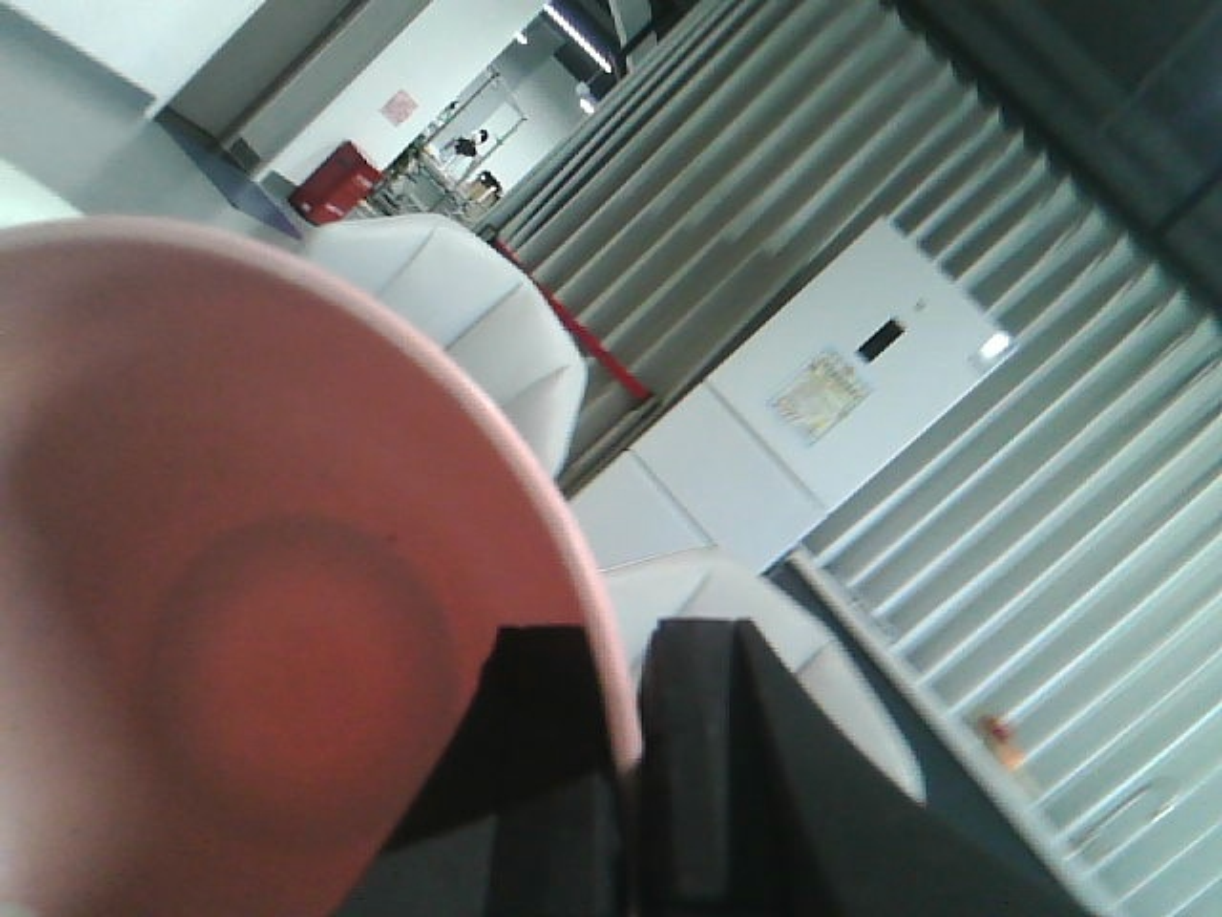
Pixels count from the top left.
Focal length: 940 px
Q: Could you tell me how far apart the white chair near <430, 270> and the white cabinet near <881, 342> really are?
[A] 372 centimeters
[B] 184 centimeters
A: B
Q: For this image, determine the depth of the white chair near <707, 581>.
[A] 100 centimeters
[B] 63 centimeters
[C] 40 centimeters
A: A
